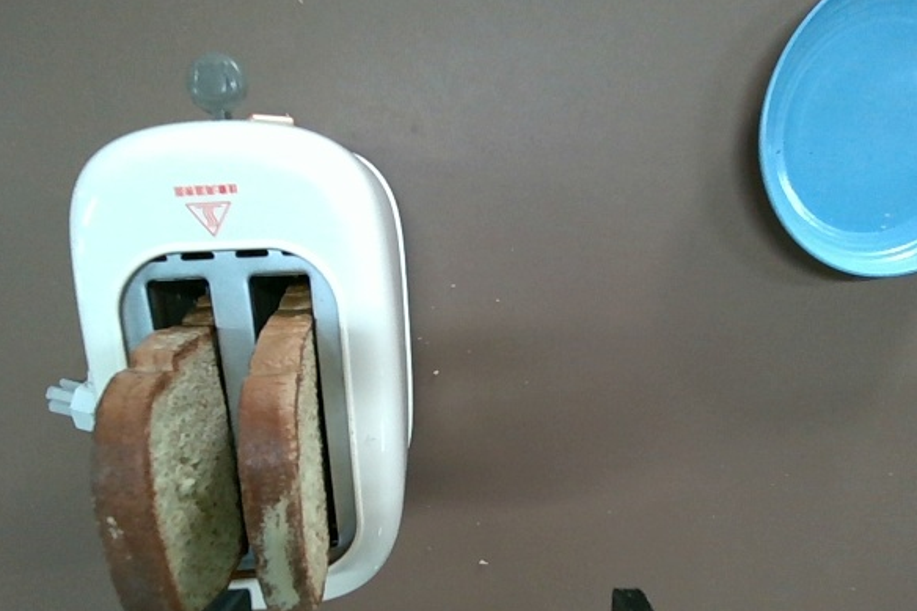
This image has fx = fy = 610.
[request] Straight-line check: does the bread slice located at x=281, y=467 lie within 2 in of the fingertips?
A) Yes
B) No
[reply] B
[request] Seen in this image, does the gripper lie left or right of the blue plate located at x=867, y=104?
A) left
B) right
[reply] A
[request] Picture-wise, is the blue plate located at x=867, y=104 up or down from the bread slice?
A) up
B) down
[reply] A
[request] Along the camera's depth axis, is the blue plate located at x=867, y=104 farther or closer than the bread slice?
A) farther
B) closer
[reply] A
